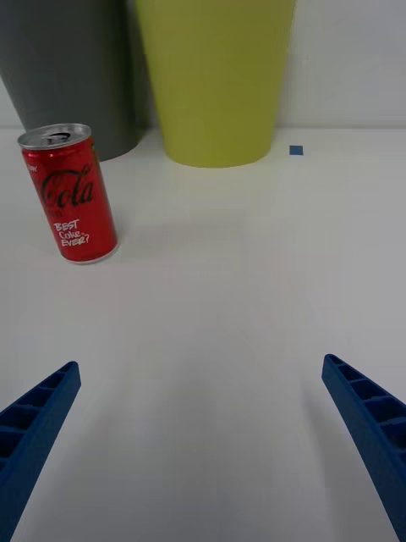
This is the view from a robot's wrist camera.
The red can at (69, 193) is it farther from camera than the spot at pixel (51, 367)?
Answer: yes
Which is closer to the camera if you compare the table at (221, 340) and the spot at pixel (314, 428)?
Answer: the spot at pixel (314, 428)
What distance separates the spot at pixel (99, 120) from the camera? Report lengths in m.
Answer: 0.443 m
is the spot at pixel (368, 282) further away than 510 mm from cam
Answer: no
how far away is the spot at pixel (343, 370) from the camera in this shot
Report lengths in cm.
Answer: 13.3 cm
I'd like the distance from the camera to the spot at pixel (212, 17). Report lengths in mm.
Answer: 321 mm
